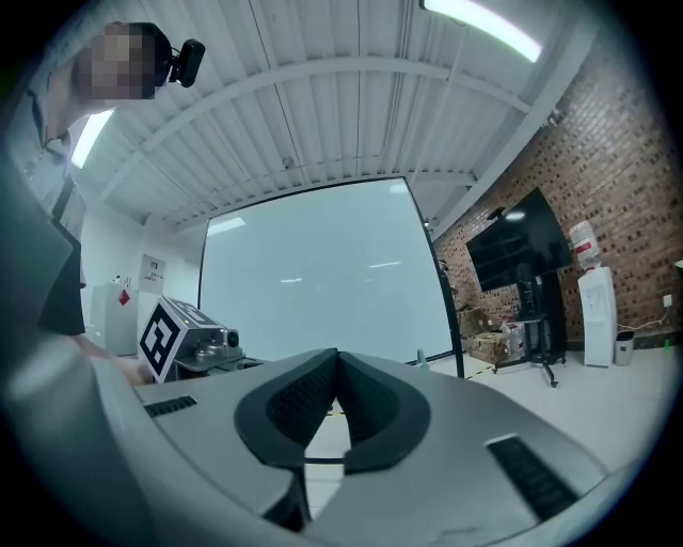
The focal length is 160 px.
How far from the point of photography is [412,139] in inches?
56.71

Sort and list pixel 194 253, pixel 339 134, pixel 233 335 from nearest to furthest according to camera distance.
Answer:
pixel 233 335 < pixel 339 134 < pixel 194 253

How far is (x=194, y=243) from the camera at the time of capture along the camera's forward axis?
215.5cm

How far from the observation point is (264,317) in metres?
0.624

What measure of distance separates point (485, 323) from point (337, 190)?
10.468 feet

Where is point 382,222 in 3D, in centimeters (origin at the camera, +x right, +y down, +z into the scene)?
(19.1, -20.7, 67.8)

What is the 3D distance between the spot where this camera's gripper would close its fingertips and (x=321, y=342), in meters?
0.532

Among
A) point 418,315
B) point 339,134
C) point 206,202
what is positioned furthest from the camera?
point 206,202

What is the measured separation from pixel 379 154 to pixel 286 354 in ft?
7.078

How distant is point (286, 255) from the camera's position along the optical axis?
677 mm

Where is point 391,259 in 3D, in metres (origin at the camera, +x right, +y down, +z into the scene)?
(0.212, -0.045, 0.638)

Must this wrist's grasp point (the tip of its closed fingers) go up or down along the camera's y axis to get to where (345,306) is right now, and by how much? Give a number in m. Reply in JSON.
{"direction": "down", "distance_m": 0.084}

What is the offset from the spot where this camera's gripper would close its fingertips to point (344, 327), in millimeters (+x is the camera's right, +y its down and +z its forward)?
(28, 164, 487)

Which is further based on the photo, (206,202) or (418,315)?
(206,202)

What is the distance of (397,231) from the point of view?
0.664 metres

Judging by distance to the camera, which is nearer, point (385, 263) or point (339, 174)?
point (385, 263)

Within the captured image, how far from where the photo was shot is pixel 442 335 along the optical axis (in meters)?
0.546

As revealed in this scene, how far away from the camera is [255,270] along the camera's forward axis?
2.206 feet

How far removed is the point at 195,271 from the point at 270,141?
226.8 cm

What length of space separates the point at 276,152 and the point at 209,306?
1.626m

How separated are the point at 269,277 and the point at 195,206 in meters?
2.185

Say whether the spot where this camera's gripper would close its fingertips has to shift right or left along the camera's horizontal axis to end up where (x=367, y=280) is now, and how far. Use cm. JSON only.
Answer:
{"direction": "right", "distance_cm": 12.0}

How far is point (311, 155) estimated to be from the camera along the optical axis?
1592mm

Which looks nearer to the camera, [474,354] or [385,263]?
[385,263]

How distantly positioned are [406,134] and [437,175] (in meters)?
0.872

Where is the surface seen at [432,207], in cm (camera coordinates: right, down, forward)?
(183.1, -121.5, 278.6)

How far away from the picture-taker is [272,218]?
72.7 cm
